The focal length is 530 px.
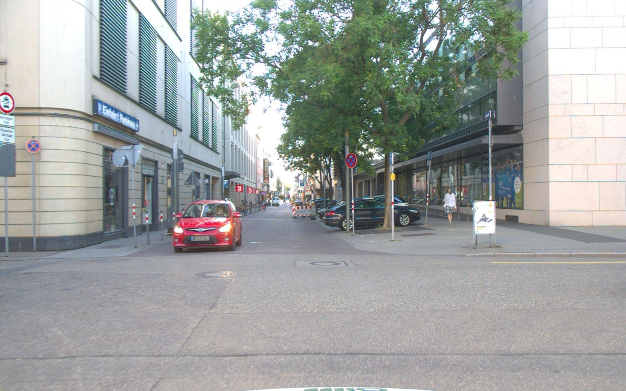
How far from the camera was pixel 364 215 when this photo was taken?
82.7ft

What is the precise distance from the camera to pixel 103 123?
19466 mm

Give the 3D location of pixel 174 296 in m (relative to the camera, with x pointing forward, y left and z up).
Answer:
(7.93, 2.17, -1.49)

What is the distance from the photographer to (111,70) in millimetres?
20361

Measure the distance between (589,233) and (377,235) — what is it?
24.2ft

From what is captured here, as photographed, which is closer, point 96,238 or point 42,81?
point 42,81

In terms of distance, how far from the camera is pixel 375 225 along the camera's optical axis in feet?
88.9

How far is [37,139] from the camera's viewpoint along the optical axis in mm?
16460

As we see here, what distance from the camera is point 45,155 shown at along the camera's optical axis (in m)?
16.5

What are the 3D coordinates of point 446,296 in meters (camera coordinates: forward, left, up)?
(7.68, -1.87, -1.45)

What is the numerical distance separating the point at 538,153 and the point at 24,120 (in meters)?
19.3

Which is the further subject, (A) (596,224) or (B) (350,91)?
(B) (350,91)

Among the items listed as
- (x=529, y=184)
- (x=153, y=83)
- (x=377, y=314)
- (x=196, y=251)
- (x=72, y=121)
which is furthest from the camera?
(x=153, y=83)

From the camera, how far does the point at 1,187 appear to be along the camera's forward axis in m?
16.5

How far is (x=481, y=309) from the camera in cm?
697

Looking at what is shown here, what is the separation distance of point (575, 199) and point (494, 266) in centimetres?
1199

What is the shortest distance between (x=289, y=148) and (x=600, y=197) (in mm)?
43464

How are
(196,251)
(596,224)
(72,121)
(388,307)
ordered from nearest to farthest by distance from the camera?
(388,307)
(196,251)
(72,121)
(596,224)

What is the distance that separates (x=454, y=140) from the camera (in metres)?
30.0

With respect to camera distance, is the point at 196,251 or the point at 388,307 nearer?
the point at 388,307

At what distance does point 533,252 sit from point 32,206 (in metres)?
14.9

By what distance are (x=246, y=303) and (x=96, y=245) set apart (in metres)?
12.9

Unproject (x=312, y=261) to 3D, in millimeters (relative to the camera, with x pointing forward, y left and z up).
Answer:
(12042, 135, -1507)
